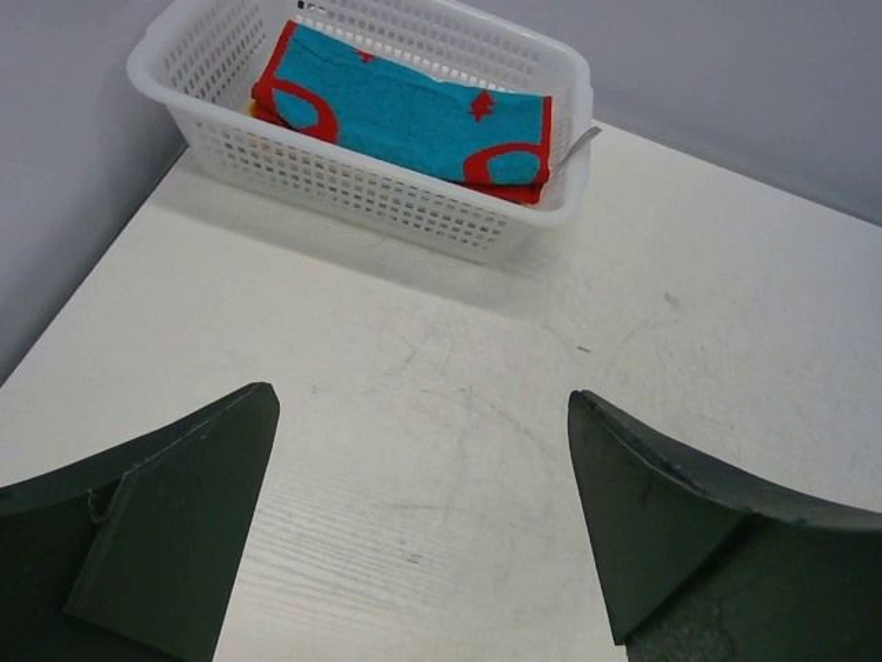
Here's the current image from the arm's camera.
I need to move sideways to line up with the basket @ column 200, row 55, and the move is 0.20 m left.
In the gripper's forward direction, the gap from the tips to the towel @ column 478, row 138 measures 0.34 m.
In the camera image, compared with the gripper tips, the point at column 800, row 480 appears lower.
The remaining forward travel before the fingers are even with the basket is 0.38 m.
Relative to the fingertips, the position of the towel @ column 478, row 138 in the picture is higher.
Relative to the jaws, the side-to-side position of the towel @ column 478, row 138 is 0.03 m right.
